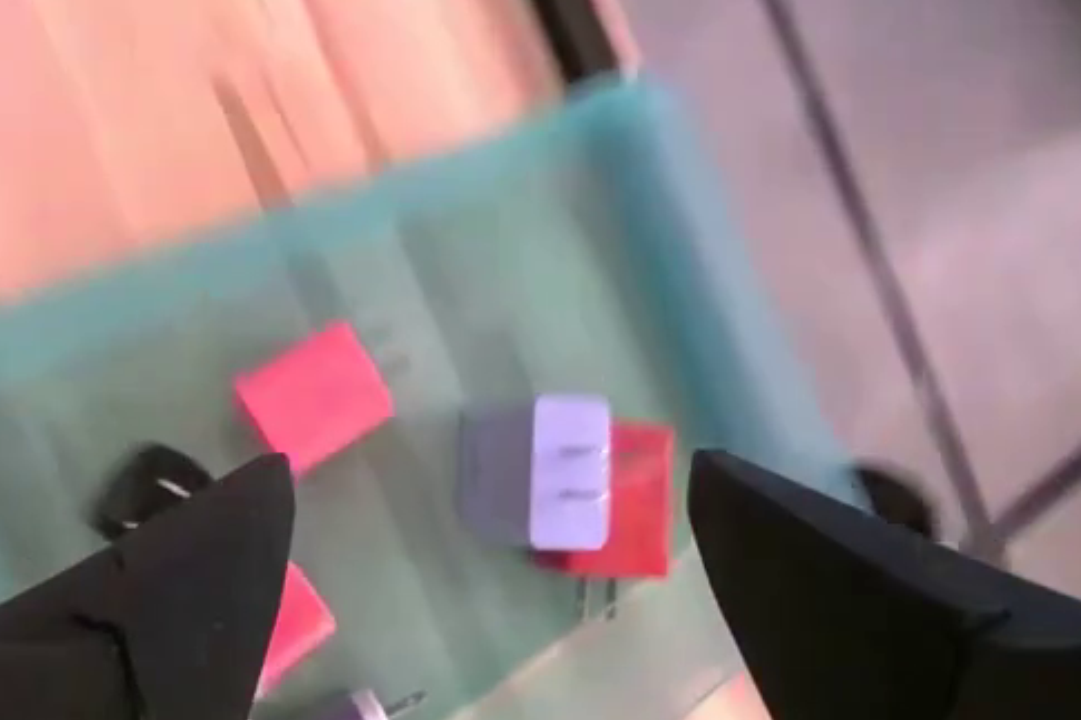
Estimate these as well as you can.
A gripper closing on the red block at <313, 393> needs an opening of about 3.9 centimeters.
